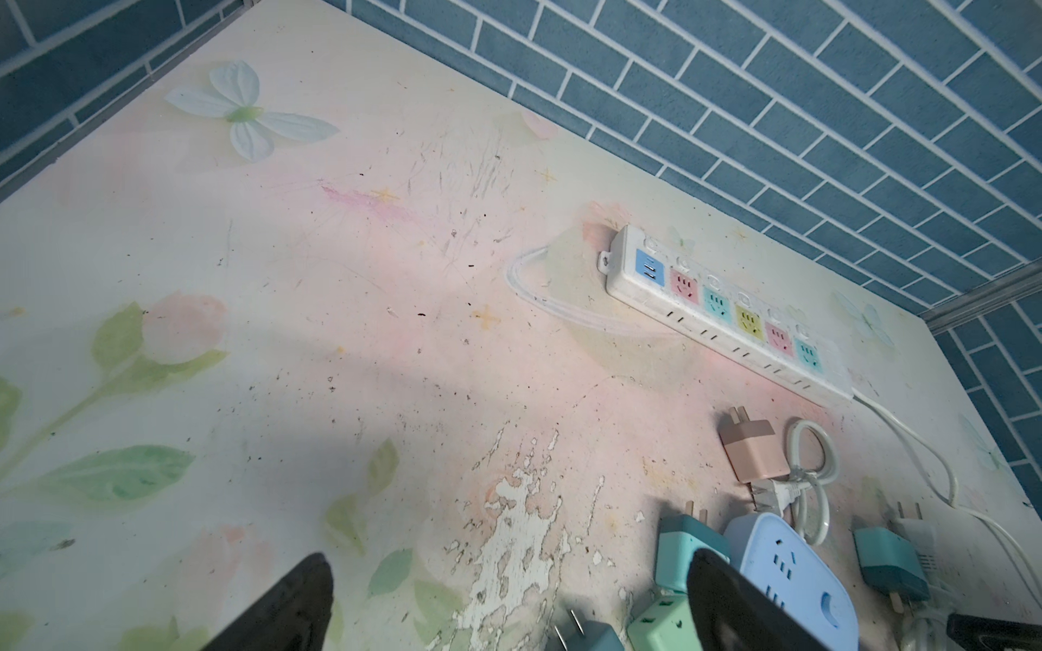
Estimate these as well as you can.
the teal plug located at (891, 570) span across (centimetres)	5
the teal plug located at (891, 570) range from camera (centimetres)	31
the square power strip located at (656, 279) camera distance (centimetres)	36
